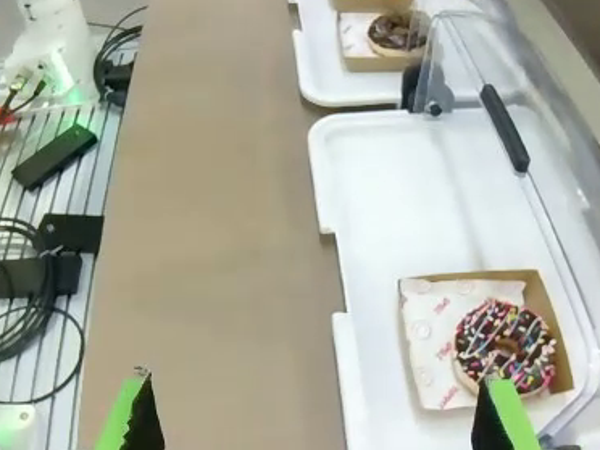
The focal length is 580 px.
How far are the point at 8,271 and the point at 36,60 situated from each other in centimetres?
43.1

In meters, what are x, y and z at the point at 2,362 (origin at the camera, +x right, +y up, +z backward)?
(-0.391, -0.179, -0.686)

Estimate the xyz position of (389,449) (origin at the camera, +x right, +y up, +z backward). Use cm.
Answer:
(7.5, -18.6, -45.9)

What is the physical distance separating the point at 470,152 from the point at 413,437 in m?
0.365

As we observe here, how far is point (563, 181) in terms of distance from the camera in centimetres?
41.7

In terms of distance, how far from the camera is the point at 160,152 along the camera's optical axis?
2.354 ft

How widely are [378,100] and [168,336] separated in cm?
39.5

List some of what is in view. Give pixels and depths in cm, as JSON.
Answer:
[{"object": "sprinkled donut", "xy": [508, 342], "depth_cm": 49.0}]

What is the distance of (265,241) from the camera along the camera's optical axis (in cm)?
61.8

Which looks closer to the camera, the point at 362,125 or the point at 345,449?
the point at 345,449

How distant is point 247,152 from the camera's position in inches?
27.86

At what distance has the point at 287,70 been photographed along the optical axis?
815mm

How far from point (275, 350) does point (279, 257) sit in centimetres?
10.8

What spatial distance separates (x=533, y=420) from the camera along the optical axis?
449 millimetres

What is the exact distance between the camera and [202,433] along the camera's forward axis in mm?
484

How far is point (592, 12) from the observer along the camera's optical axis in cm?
59.1

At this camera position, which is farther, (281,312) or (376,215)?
(376,215)

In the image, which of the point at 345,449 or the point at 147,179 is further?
the point at 147,179
